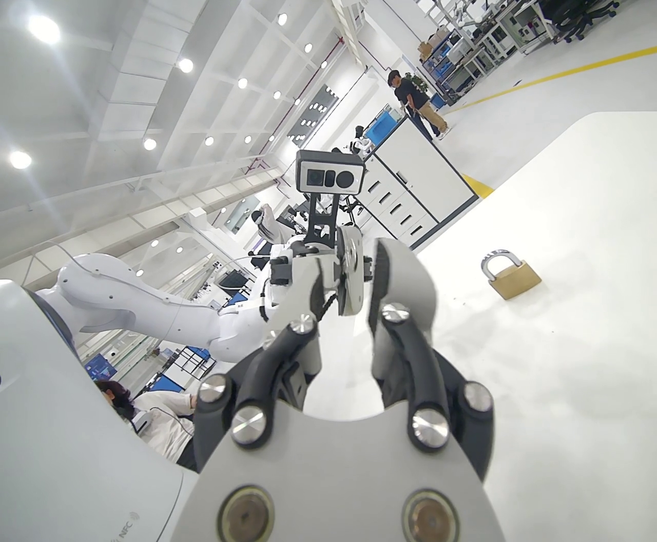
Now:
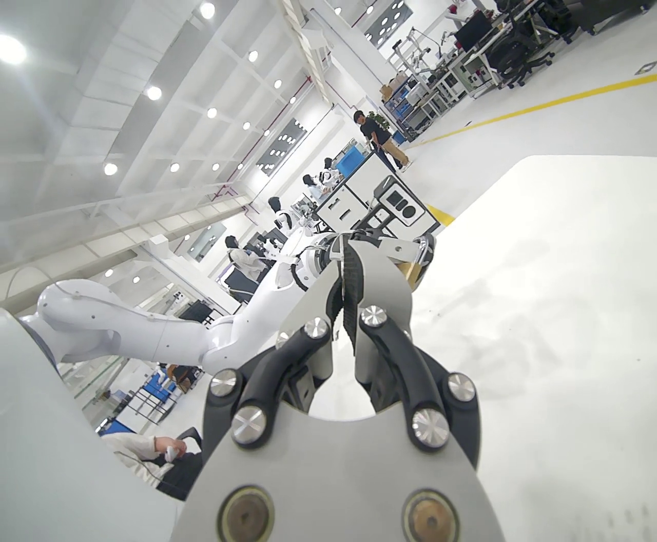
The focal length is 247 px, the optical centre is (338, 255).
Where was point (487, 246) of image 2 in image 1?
[528, 223]
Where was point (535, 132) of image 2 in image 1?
[597, 92]
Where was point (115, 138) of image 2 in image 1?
[152, 113]
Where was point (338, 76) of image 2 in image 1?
[372, 35]
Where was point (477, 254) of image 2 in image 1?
[515, 232]
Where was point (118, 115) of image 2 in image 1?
[152, 90]
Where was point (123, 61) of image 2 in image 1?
[154, 34]
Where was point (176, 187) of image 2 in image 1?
[212, 161]
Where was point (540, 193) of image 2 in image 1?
[599, 160]
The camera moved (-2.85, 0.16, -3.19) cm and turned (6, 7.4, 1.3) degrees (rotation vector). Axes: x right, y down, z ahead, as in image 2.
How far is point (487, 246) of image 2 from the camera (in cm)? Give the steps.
In image 1: (528, 223)
Lens distortion: small
Corrected for the turn = (528, 223) rotated by (-6, -7.4, -1.3) degrees = (480, 247)
Parallax in x = 480 - 487 = -7 px, too small to triangulate
Estimated depth ~ 42.7 cm
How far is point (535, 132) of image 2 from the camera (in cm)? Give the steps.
In image 1: (597, 92)
Lens distortion: too large to triangulate
Estimated depth ~ 214.9 cm
